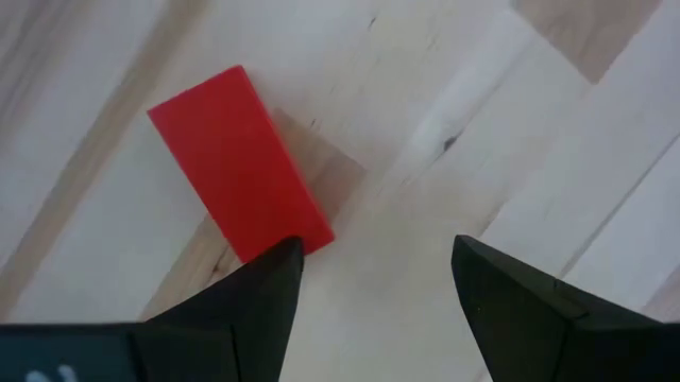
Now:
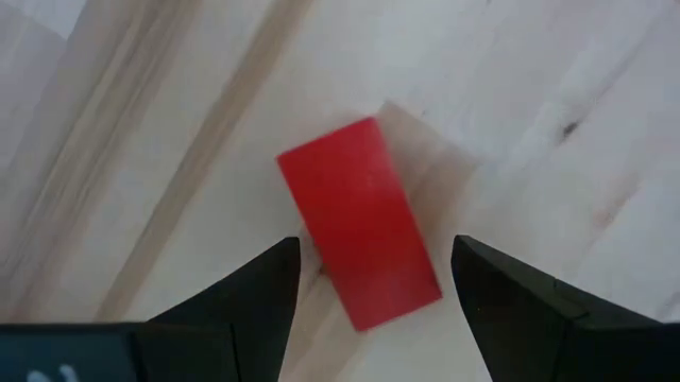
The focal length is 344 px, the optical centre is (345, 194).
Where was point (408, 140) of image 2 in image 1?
[299, 146]
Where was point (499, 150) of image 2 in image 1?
[385, 159]
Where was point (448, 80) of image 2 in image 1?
[337, 91]
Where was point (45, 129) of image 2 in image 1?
out of view
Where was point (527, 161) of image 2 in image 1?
[410, 170]
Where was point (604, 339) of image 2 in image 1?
on the gripper
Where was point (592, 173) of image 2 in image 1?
[469, 183]
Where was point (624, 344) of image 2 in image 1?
on the gripper
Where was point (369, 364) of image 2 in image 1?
hidden
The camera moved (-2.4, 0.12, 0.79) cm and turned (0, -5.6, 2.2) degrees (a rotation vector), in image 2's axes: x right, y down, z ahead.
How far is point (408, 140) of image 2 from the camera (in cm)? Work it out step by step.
Same point in image 1: (299, 146)
Lens distortion: small
Without the rotation = (299, 146) rotated by (0, 5.6, -2.2) degrees = (331, 148)
Shift in x = 331 - 408 = -77 px
Pixels from centre = 331 - 345 = -14 px
Depth = (focal length × move right - pixels from centre × move ahead) / shift = (344 × (-2.4) - (-14) × 0.79) / (-77) = (-825.6 - (-11.06)) / (-77) = -814.54 / (-77) = 10.6 cm
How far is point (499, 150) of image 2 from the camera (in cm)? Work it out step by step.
Same point in image 1: (385, 159)
Lens distortion: small
Without the rotation = (385, 159) rotated by (0, 5.6, -2.2) degrees = (418, 156)
Shift in x = 418 - 499 = -81 px
Pixels from centre = 418 - 345 = 73 px
Depth = (focal length × move right - pixels from centre × move ahead) / shift = (344 × (-2.4) - 73 × 0.79) / (-81) = (-825.6 - 57.67) / (-81) = -883.27 / (-81) = 10.9 cm
